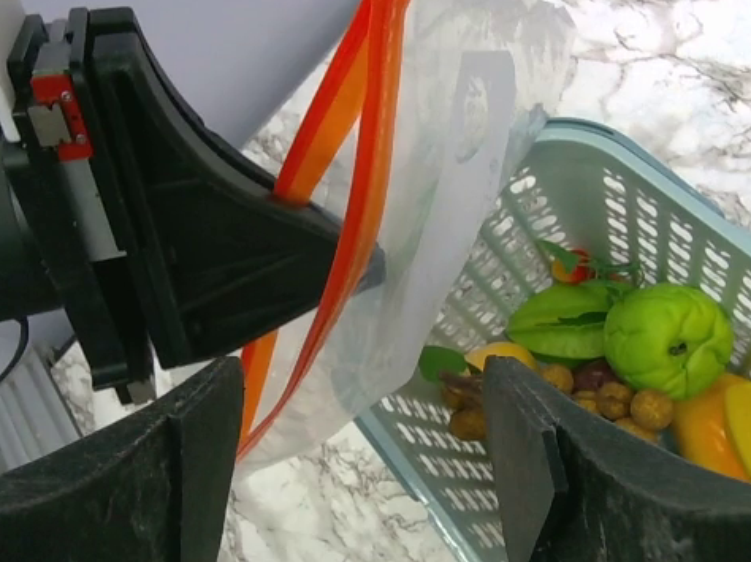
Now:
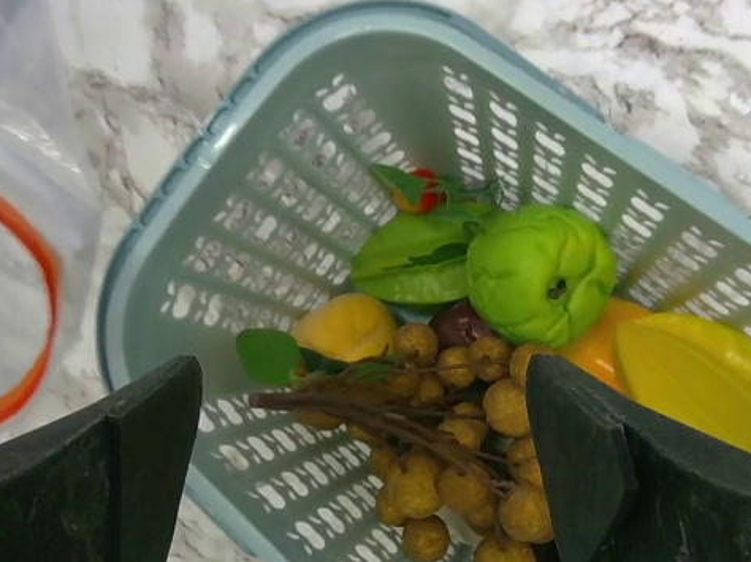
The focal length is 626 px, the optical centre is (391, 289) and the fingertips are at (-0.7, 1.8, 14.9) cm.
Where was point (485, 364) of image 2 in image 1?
[611, 402]
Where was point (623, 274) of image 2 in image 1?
[743, 355]
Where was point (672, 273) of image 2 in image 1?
out of view
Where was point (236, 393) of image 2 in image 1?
[409, 395]
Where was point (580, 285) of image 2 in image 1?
[699, 349]
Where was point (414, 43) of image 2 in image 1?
[583, 150]
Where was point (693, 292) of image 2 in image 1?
out of view
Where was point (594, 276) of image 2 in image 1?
[712, 344]
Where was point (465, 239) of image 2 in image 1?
[606, 308]
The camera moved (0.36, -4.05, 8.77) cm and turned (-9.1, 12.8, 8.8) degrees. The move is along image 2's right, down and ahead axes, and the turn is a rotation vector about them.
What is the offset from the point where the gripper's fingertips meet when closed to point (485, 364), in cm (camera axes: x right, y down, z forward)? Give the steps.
Match in image 1: (611, 402)
Lens distortion: small
With the camera's turn undone = (611, 402) rotated by (9.1, -12.8, -8.8) degrees = (468, 276)
Disparity in y = 276 - 364 = -88 px
Pixels from centre = 276 - 289 = -13 px
Depth = (focal length * move down - pixels from centre * move ahead) / disparity = (626 * (-4.05) - (-13) * 8.77) / (-88) = (-2535.3 - (-114.01)) / (-88) = -2421.29 / (-88) = 27.5 cm
Right of the camera = (x - centre x) * depth / focal length = (485 - 391) * 27.5 / 626 = 4.1 cm
Down from the camera = (y - centre y) * depth / focal length = (364 - 289) * 27.5 / 626 = 3.3 cm
From the fingertips = (right, down, depth) - fingertips = (4.1, 3.3, 27.5) - (-0.7, 1.8, 14.9) = (4.8, 1.5, 12.6) cm
Between the fingers? no
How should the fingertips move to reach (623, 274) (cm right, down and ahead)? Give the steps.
Match in image 1: (743, 355)
Lens distortion: small
With the camera's turn undone = (743, 355) rotated by (9.1, -12.8, -8.8) degrees = (576, 214)
Disparity in y = 214 - 274 = -60 px
Pixels from centre = 214 - 289 = -75 px
Depth = (focal length * move down - pixels from centre * move ahead) / disparity = (626 * (-4.05) - (-75) * 8.77) / (-60) = (-2535.3 - (-657.75)) / (-60) = -1877.55 / (-60) = 31.3 cm
Right of the camera = (x - centre x) * depth / focal length = (623 - 391) * 31.3 / 626 = 11.6 cm
Down from the camera = (y - centre y) * depth / focal length = (274 - 289) * 31.3 / 626 = -0.8 cm
From the fingertips = (right, down, depth) - fingertips = (11.6, -0.8, 31.3) - (-0.7, 1.8, 14.9) = (12.3, -2.6, 16.4) cm
Between the fingers? no
